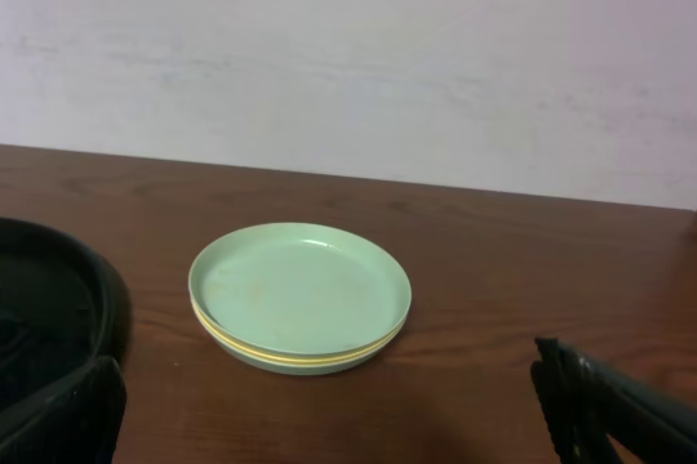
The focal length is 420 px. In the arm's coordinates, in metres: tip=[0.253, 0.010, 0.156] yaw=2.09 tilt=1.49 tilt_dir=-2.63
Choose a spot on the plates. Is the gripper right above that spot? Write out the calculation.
Plates: pixel (300, 297)
Where the gripper would land: below the picture
Offset right in the picture ~ -0.003 m
Offset up in the picture ~ 0.224 m
Picture right, in the arm's axes = (cos(yaw), sin(yaw)) = (cos(2.09), sin(2.09)) = (-0.496, 0.868)
Picture up, in the arm's axes = (-sin(yaw), cos(yaw)) = (-0.868, -0.496)
Move = offset right * picture right + offset up * picture up = -0.003 * (-0.496, 0.868) + 0.224 * (-0.868, -0.496) = (-0.193, -0.114) m
Goal = tip + move = (0.253, 0.010) + (-0.193, -0.114) = (0.060, -0.104) m
Length of the move = sqrt((-0.193)**2 + (-0.114)**2) = 0.224 m
Lined up (within 0.02 m)? 0.224 >= 0.02, so no
